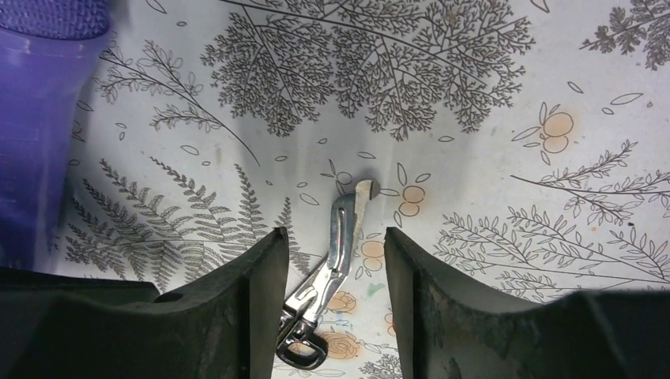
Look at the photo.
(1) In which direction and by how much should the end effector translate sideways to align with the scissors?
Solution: left by 0.7 inches
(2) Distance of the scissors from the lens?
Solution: 7.8 inches
